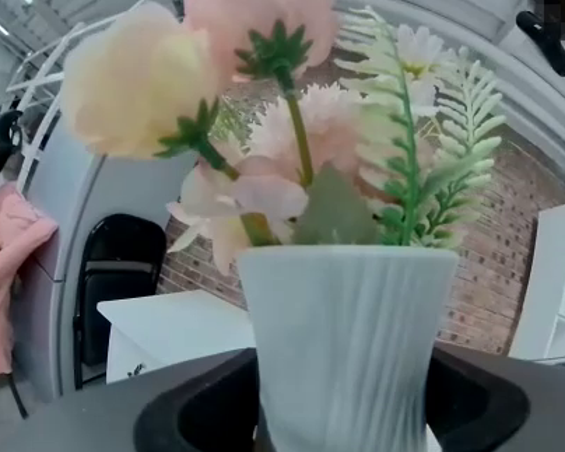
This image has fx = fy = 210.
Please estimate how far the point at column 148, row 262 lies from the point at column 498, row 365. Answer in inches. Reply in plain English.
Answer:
That's roughly 47.6 in.
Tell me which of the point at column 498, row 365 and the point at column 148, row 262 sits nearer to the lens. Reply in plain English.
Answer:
The nearer one is the point at column 498, row 365.
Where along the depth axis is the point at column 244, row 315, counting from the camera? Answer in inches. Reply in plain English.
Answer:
I'd estimate 37.8 in.
